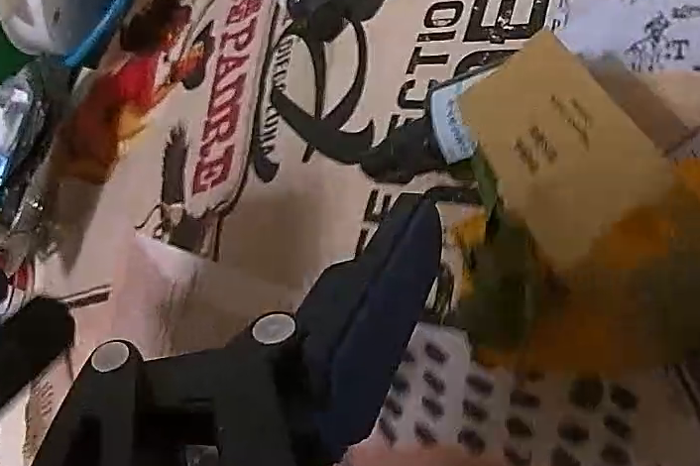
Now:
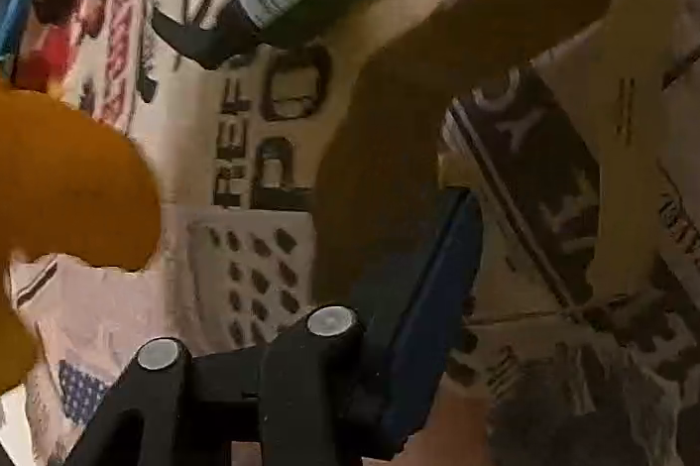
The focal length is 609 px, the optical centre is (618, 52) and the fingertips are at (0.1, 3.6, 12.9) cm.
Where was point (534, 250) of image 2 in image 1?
[696, 397]
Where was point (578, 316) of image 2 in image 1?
out of view
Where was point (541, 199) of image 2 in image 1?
out of view
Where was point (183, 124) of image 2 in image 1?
[326, 223]
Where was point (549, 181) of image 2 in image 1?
out of view
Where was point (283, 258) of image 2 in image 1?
[430, 367]
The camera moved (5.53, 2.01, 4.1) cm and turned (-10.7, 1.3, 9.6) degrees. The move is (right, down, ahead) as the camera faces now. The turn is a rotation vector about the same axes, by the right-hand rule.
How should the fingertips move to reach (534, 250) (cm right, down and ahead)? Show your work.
In image 1: (696, 397)
Lens distortion: too large to triangulate
Depth ≈ 14.5 cm
Right of the camera ≈ -2.1 cm
Down from the camera ≈ 4.9 cm
Offset = (right, down, depth) − fingertips = (-2.1, 4.9, 14.5) − (0.1, 3.6, 12.9) = (-2.2, 1.3, 1.6) cm
Would the fingertips close on that exact spot? maybe
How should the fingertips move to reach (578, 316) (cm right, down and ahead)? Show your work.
In image 1: out of view, so can't triangulate
Depth ≈ 13.6 cm
Right of the camera ≈ -1.0 cm
Down from the camera ≈ 6.3 cm
Offset = (right, down, depth) − fingertips = (-1.0, 6.3, 13.6) − (0.1, 3.6, 12.9) = (-1.1, 2.7, 0.7) cm
Would the fingertips close on that exact spot? no
